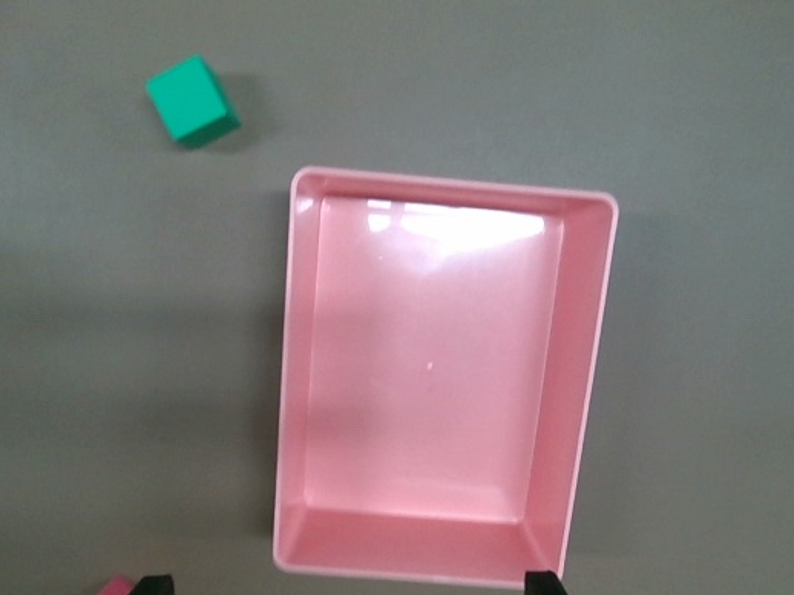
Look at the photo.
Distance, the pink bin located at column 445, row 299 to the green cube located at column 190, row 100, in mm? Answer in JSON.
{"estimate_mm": 268}
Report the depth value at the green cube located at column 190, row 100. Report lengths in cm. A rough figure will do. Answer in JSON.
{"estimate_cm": 47}
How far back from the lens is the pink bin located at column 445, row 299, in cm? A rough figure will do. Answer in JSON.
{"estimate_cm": 54}
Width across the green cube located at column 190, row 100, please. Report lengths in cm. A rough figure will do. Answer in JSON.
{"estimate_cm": 5}
